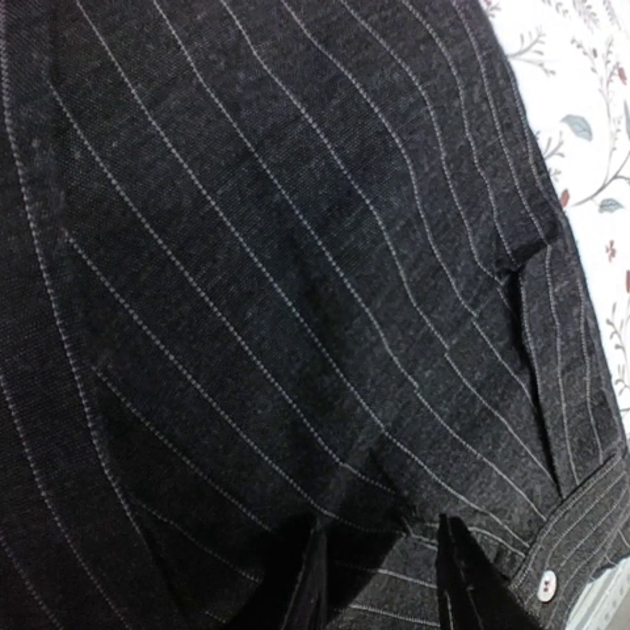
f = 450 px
### In a left-to-right scan of the image, is the small white button at [546, 593] met before or after the midpoint?
after

### With pixel columns counted from the left edge, is the centre column minus the small white button at [546, 593]'s column negative or positive?
negative

